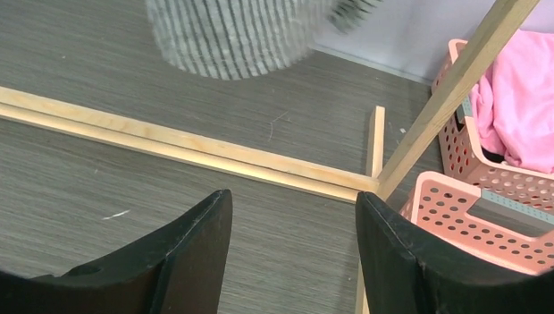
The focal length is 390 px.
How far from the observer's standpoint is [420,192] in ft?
1.152

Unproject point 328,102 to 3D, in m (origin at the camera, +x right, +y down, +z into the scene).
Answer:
(0.070, -0.073, 0.515)

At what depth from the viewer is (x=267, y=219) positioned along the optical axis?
1.329 ft

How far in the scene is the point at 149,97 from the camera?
1.548 ft

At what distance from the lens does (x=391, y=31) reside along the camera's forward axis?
55.2cm

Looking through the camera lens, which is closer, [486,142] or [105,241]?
[105,241]

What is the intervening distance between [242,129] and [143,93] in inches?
5.02

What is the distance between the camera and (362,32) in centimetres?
56.7

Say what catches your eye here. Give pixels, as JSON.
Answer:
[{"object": "striped hem", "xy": [229, 5]}]

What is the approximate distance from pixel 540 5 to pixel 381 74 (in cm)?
21.6

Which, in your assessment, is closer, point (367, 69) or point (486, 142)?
point (486, 142)

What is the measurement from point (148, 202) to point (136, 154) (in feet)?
0.199

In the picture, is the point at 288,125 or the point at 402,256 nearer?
the point at 402,256

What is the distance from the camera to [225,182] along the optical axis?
0.422 meters

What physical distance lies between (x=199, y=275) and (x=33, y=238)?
0.326m

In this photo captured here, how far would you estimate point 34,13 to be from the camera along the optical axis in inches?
20.49

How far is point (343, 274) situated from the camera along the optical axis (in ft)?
1.258

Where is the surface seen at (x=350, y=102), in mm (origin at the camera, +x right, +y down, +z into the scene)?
(101, -74, 522)
